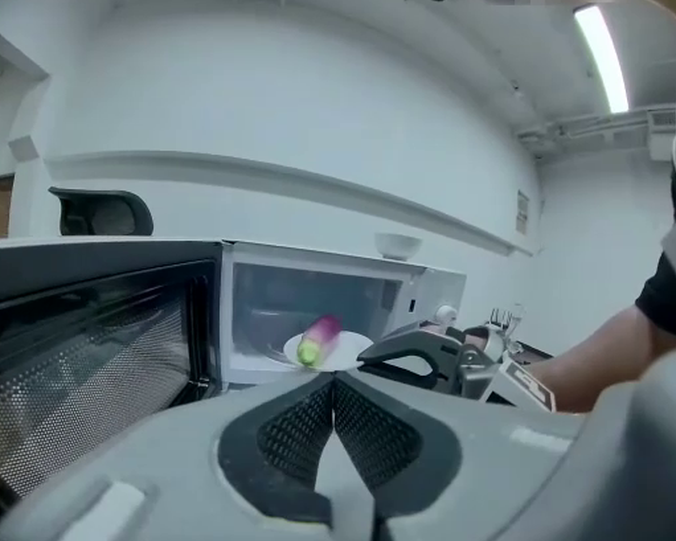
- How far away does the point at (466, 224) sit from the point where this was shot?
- 1774 mm
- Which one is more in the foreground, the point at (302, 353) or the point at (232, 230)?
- the point at (302, 353)
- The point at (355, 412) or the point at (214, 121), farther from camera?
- the point at (214, 121)
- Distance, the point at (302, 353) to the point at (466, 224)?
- 2119 mm
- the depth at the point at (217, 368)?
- 256 mm
